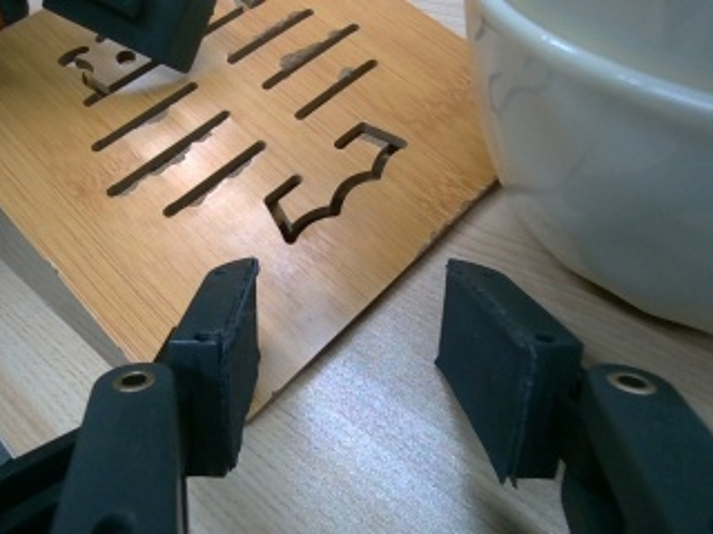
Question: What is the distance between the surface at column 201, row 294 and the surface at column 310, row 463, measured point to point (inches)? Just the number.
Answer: 1.8

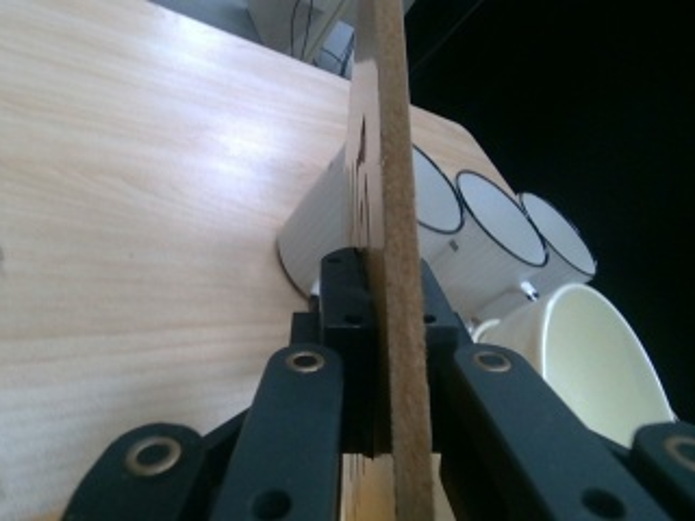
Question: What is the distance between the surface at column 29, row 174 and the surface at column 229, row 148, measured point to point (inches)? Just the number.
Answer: 5.8

